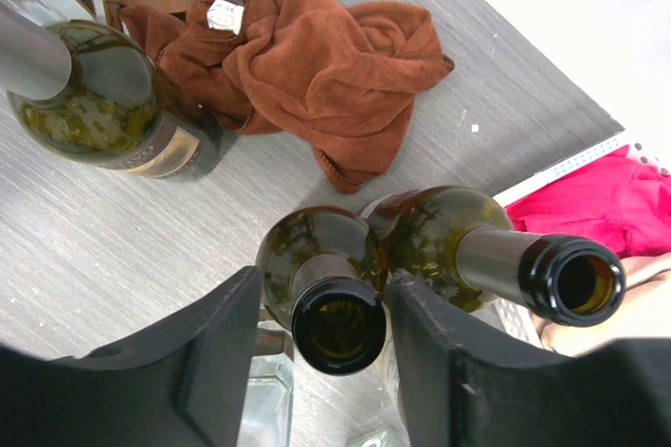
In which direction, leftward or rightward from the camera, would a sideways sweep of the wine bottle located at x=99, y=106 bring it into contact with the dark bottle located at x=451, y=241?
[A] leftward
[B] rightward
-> B
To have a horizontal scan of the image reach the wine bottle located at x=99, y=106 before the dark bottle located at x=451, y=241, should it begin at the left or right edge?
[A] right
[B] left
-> B
